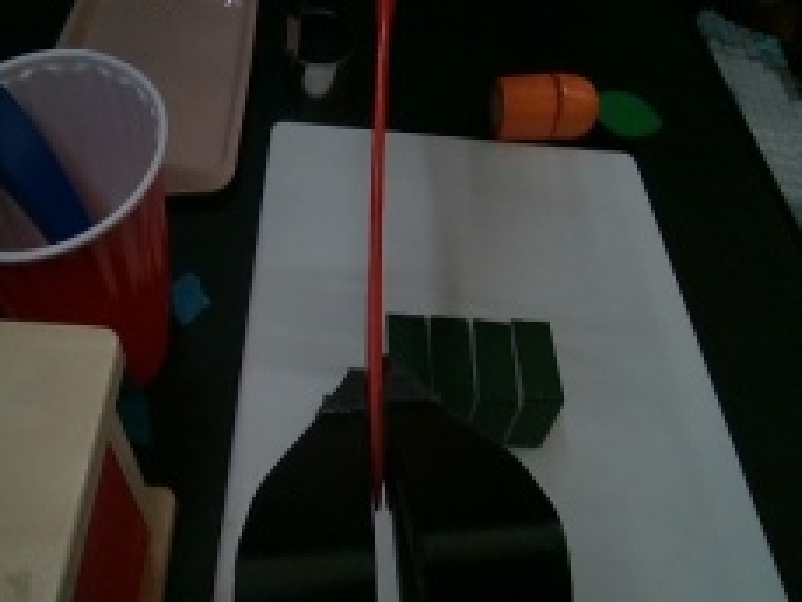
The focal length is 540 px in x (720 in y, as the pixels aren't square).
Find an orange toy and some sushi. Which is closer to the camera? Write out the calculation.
Orange toy: pixel (541, 103), depth ≈ 36.7 cm
Sushi: pixel (467, 369), depth ≈ 24.5 cm
Comparison: 24.5 < 36.7
Closer to the camera: sushi
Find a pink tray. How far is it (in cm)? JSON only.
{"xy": [169, 26], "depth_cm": 41.2}
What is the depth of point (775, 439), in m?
0.284
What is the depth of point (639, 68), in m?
0.435
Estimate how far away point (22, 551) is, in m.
0.141
